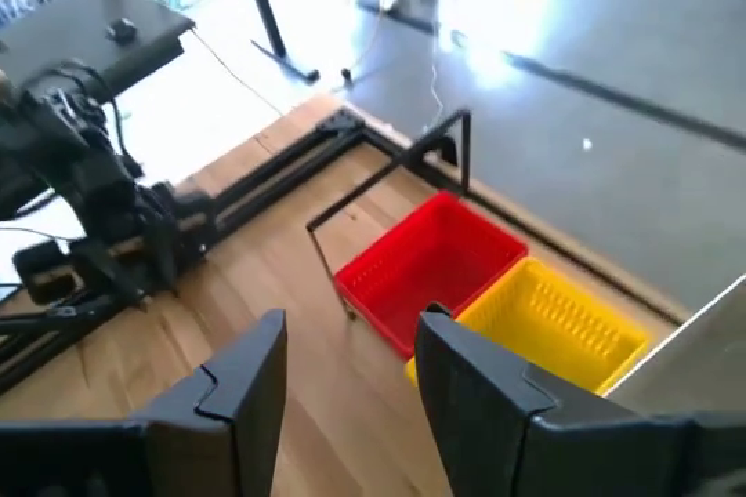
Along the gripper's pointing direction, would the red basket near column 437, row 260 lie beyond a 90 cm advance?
No.
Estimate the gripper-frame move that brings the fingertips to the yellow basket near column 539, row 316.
Shift 20.7 cm to the right, 15.4 cm down and 28.4 cm forward.
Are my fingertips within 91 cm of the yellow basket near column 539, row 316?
Yes.
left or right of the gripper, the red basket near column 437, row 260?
I'm going with right.
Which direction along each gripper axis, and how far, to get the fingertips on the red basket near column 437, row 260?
The TCP reaches the red basket near column 437, row 260 after a tool-frame translation of 13.3 cm to the right, 13.7 cm down and 38.7 cm forward.
